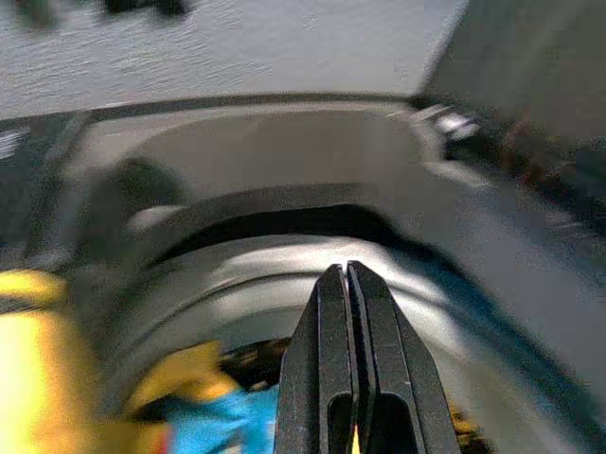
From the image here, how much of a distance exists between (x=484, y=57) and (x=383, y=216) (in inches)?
5.51

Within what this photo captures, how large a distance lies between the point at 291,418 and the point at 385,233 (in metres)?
0.277

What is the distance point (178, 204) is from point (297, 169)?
0.307 ft

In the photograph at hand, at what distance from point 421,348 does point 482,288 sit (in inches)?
8.97

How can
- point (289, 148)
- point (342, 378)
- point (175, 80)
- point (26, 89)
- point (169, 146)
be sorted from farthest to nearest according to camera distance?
point (175, 80) > point (26, 89) > point (289, 148) > point (169, 146) > point (342, 378)

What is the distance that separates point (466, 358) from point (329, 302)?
30.7cm

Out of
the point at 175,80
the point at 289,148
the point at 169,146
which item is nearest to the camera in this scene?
the point at 169,146

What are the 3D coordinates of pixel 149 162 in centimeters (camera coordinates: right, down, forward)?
(-9.3, -3.5, 22.7)

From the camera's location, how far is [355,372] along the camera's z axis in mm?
71

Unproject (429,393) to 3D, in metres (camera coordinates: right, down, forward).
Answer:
(0.022, 0.031, 0.068)

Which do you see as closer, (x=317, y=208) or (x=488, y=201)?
(x=488, y=201)

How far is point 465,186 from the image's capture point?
0.878ft

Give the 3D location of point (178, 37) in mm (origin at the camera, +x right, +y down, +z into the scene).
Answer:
(-119, -171, 355)

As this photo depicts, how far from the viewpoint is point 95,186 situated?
0.660ft

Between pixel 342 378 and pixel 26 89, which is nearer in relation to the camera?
pixel 342 378

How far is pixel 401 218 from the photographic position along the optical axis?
0.311m

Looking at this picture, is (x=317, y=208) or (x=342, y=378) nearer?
(x=342, y=378)

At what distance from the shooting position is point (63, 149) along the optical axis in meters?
0.192

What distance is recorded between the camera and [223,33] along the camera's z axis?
37.1cm

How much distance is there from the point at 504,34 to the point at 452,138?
0.078 meters

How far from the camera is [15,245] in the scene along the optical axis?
0.157m

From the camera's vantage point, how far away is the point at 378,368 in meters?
0.071

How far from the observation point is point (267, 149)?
276 millimetres
